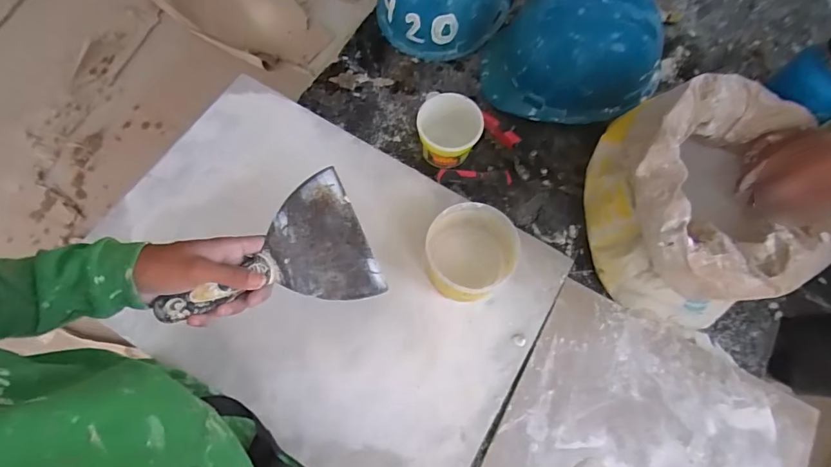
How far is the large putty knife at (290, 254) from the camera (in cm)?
45.5
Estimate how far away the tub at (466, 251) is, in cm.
59.3
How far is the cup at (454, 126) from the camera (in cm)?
66.2
